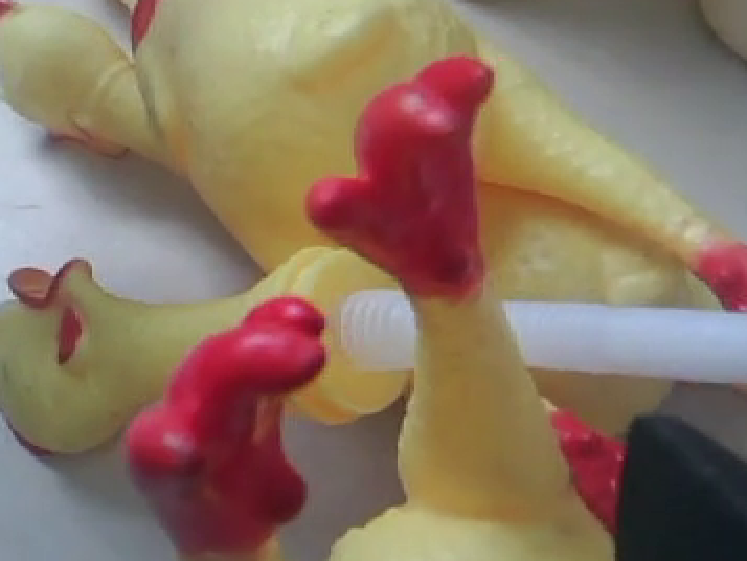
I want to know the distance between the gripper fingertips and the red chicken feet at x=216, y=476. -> Around 1.5 centimetres
